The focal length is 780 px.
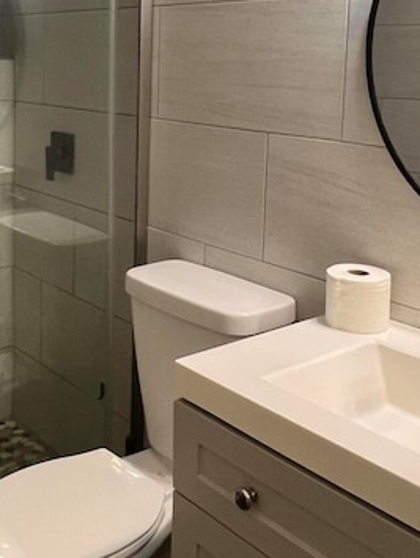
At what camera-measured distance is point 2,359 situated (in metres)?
2.40

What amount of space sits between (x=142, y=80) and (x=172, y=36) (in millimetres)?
167

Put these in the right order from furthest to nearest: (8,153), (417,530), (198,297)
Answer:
(8,153) > (198,297) > (417,530)

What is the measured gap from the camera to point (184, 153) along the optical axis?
2129 mm

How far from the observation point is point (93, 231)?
7.79ft

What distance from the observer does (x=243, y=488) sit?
4.41ft

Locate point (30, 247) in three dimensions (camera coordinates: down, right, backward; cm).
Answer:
(-10, -56, -238)

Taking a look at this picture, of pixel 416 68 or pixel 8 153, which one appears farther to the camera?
pixel 8 153

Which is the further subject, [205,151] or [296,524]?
[205,151]

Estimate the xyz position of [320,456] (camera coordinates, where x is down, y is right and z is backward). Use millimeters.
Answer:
(249, 154, -1203)

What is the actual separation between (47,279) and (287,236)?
875mm

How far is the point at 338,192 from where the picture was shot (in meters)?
1.75

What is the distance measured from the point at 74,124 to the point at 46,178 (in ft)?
0.63

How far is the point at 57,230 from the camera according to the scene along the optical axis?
7.83 ft

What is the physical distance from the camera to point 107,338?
2.47 meters

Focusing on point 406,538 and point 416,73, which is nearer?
point 406,538

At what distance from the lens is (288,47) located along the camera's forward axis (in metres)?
1.78

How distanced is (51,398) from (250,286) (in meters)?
0.89

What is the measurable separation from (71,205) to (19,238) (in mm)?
189

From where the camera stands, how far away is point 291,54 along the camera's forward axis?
5.83 ft

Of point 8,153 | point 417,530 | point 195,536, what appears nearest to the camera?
point 417,530

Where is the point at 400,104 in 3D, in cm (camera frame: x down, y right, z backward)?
(-36, 38, -158)

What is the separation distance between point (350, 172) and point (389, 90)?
207 millimetres
